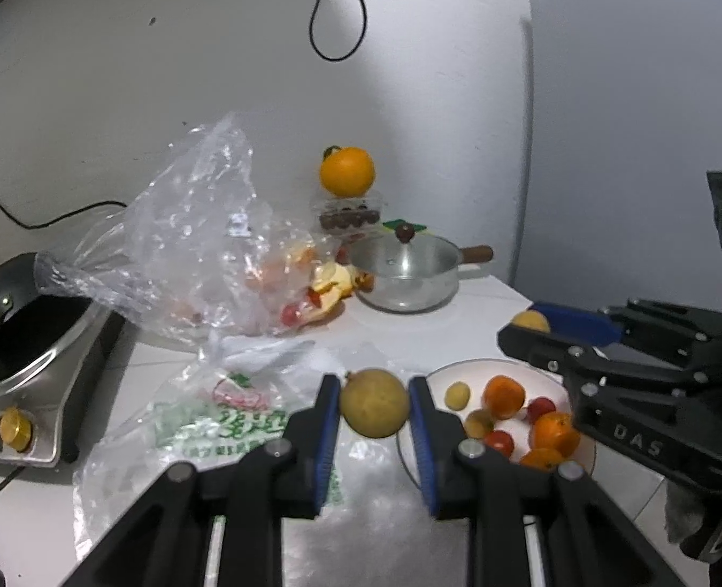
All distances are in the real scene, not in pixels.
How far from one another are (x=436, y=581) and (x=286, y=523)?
0.389 feet

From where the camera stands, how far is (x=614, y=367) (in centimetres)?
9.7

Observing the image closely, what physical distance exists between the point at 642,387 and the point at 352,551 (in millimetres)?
207

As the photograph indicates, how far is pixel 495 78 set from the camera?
64.1cm

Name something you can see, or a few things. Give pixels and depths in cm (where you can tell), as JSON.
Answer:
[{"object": "table", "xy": [428, 344], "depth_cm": 38.1}, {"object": "printed plastic bag", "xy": [225, 419], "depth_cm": 28.6}, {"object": "white plate", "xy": [482, 374], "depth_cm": 30.0}, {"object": "induction cooker", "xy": [6, 419]}, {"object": "small yellowish fruit", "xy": [458, 395], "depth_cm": 27.5}, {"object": "brownish-yellow fruit", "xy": [375, 403], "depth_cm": 10.4}]

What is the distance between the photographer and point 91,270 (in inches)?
13.40

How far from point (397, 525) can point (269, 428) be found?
0.483 ft

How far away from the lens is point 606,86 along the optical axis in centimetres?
33.5

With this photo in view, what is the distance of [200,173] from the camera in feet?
1.02

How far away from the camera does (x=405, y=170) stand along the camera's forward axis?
682 mm

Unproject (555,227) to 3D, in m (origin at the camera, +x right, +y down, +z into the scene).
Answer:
(0.369, -0.128, 0.535)

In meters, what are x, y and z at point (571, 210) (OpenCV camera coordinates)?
(0.381, -0.155, 0.492)

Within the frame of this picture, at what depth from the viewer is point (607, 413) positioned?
79 mm

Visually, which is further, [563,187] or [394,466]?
[563,187]

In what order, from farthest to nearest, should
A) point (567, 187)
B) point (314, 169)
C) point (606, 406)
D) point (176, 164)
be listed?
point (314, 169) > point (567, 187) > point (176, 164) > point (606, 406)

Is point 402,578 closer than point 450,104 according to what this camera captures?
Yes

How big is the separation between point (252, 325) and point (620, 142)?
603 mm

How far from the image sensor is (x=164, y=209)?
0.28 meters
